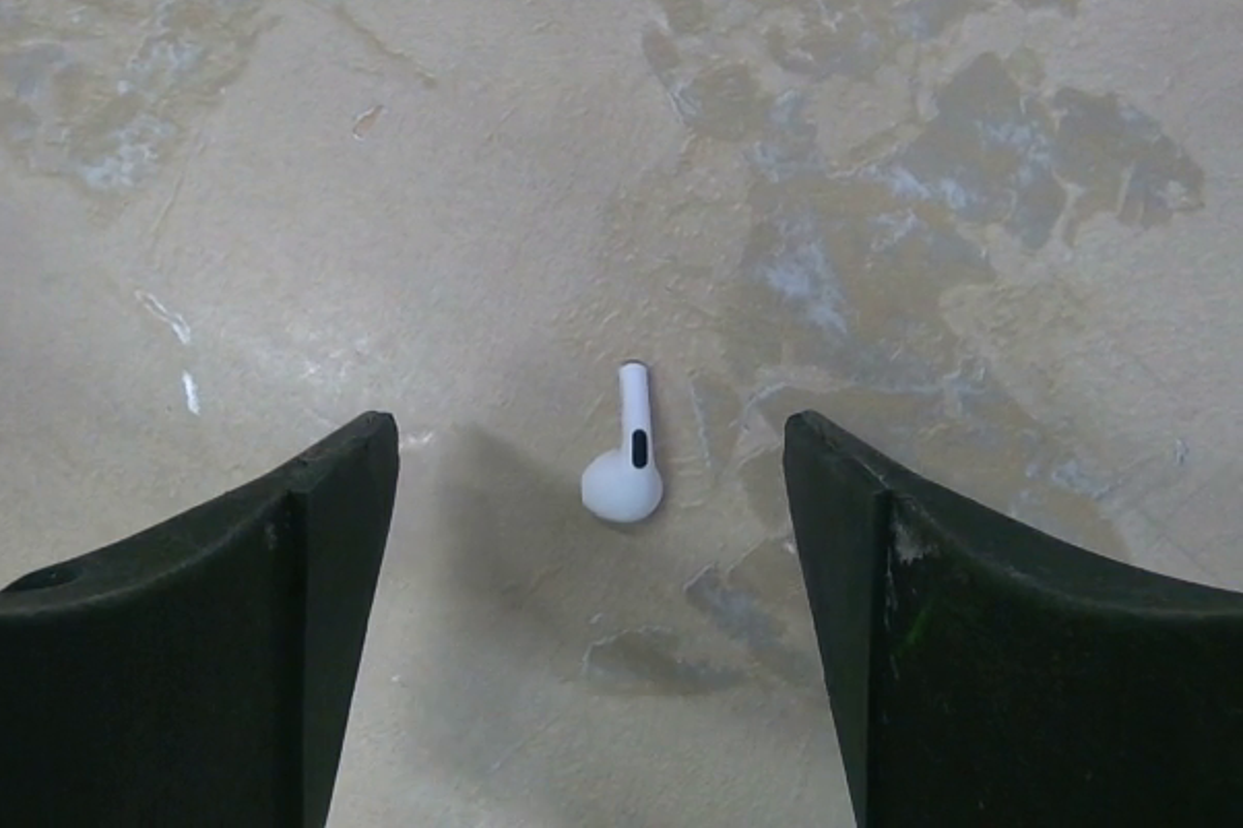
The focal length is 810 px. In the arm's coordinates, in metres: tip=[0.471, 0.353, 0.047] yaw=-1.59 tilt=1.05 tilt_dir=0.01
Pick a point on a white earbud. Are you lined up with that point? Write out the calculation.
White earbud: pixel (620, 482)
Spot straight below the gripper: (597, 435)
Gap right in the picture: about 0.005 m
Gap up in the picture: about -0.010 m
Picture right, in the arm's axes = (cos(yaw), sin(yaw)) = (cos(-1.59), sin(-1.59)) = (-0.019, -1.000)
Picture up, in the arm's axes = (-sin(yaw), cos(yaw)) = (1.000, -0.019)
Move = gap right * picture right + gap up * picture up = 0.005 * (-0.019, -1.000) + (-0.010) * (1.000, -0.019) = (-0.010, -0.005) m
Target = tip + move = (0.471, 0.353) + (-0.010, -0.005) = (0.461, 0.348) m
Length of the move = sqrt((-0.010)^2 + (-0.005)^2) = 0.011 m
Lined up (within 0.02 m)? 0.011 < 0.02, so yes
